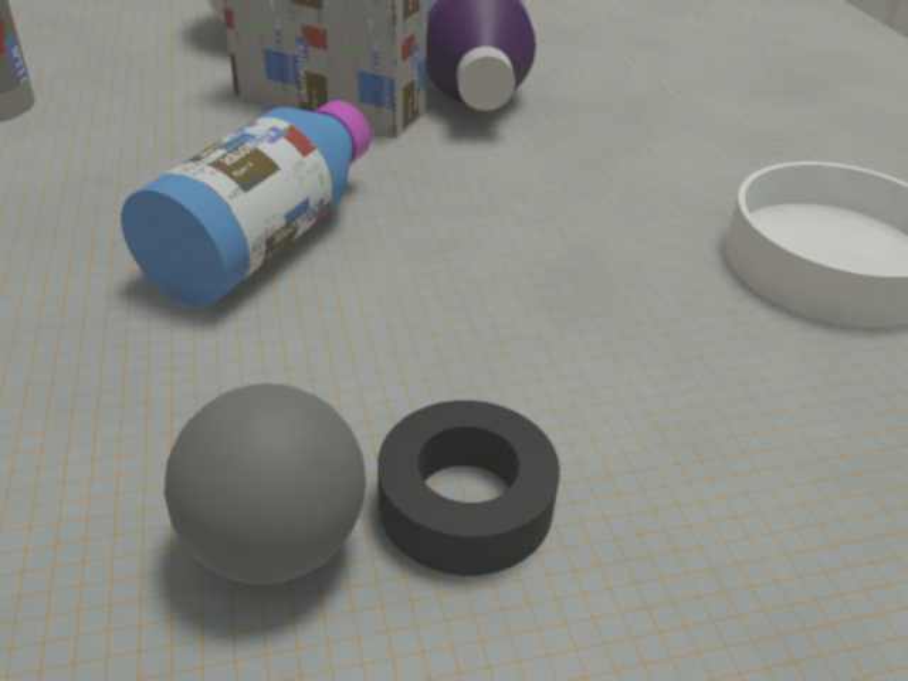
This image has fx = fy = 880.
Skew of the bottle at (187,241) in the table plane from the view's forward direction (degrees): 26 degrees
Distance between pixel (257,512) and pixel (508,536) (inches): 2.9 inches
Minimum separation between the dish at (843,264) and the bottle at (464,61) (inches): 5.3 inches
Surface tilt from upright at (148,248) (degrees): 0 degrees
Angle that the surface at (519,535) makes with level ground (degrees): 90 degrees
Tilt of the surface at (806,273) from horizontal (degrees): 90 degrees
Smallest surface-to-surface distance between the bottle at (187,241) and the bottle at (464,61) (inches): 2.7 inches
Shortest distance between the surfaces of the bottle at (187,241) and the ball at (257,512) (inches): 3.3 inches
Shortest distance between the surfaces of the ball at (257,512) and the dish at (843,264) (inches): 8.1 inches
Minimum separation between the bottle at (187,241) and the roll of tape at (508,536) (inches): 4.0 inches
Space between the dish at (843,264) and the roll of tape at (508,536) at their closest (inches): 5.8 inches
